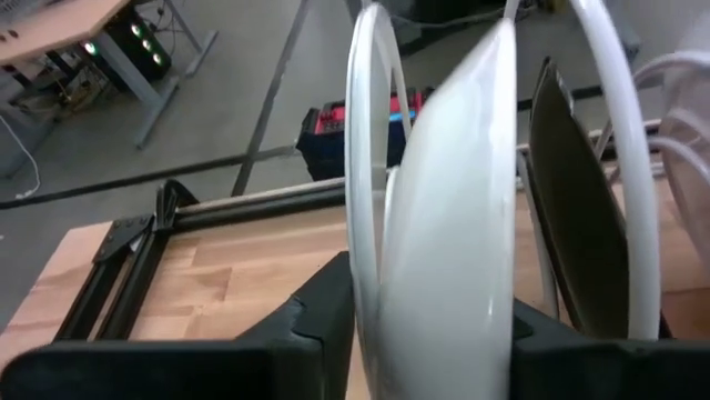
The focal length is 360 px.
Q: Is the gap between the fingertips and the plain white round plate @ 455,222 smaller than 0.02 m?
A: No
